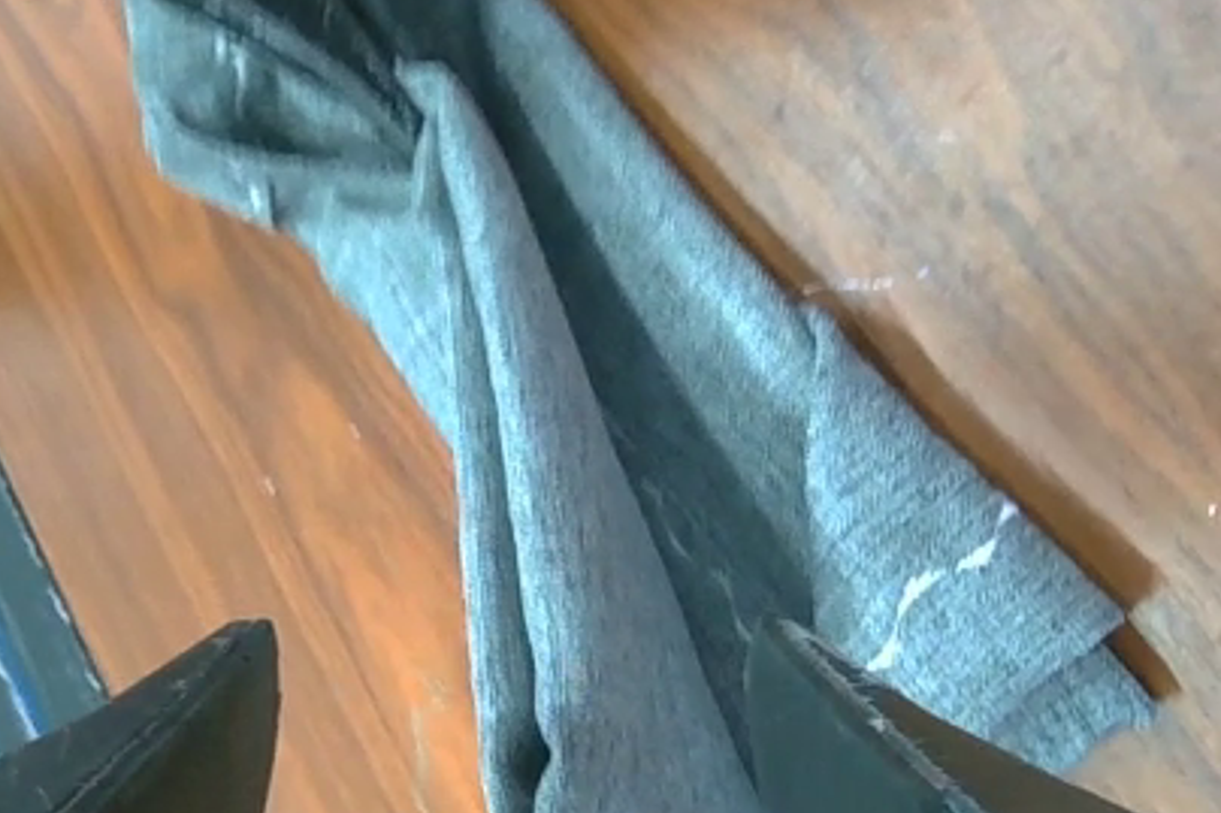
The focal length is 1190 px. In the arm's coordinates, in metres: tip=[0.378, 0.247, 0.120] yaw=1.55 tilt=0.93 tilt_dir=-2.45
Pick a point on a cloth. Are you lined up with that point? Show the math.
Cloth: at (687, 466)
Spot straight below the gripper: (817, 527)
Error right in the picture: about -0.037 m
Error up in the picture: about 0.004 m
Picture right, in the arm's axes = (cos(yaw), sin(yaw)) = (cos(1.55), sin(1.55)) = (0.021, 1.000)
Picture up, in the arm's axes = (-sin(yaw), cos(yaw)) = (-1.000, 0.021)
Move = error right * picture right + error up * picture up = -0.037 * (0.021, 1.000) + 0.004 * (-1.000, 0.021) = (-0.005, -0.037) m
Goal = tip + move = (0.378, 0.247) + (-0.005, -0.037) = (0.373, 0.210) m
Distance to move = sqrt((-0.005)^2 + (-0.037)^2) = 0.037 m
Lined up (within 0.02 m)? 0.037 >= 0.02, so no
